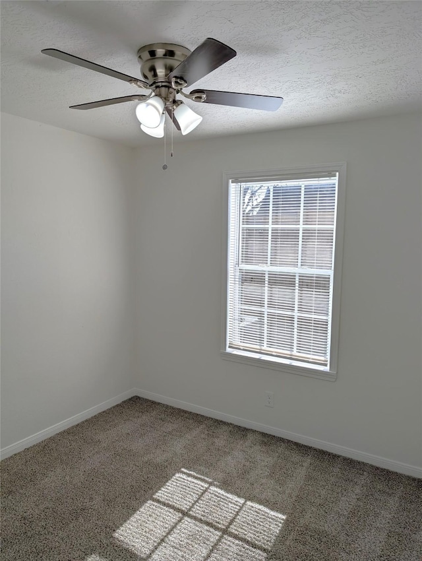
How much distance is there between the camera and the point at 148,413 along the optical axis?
11.7 feet

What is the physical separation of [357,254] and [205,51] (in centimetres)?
193

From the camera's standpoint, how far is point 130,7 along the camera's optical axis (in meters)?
1.37

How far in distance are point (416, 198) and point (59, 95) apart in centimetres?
231

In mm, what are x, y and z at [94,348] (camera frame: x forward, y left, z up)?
(3494, 1059, -621)

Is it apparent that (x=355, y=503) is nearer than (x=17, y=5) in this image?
No

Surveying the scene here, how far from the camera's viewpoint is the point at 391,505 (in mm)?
2365

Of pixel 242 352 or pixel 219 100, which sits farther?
pixel 242 352

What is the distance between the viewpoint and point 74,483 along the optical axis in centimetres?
253

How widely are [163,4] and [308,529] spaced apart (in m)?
2.61

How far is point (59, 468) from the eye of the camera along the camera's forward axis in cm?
270

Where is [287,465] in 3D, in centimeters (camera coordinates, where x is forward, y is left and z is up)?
(277, -55, -133)

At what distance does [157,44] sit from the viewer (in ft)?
5.31

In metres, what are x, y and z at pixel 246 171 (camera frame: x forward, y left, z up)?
(3.12, -0.29, 0.89)

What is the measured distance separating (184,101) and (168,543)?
249 centimetres

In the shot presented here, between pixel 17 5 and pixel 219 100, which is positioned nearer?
pixel 17 5

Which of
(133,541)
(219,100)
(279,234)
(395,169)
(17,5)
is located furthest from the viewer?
(279,234)

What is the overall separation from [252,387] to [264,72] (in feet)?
7.80

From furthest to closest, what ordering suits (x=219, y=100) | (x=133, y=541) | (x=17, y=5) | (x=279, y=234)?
(x=279, y=234)
(x=133, y=541)
(x=219, y=100)
(x=17, y=5)

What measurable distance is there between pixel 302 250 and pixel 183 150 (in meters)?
1.41

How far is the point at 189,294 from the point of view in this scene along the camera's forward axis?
3535 millimetres

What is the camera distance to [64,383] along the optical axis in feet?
10.6

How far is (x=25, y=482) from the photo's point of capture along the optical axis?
2.54 m
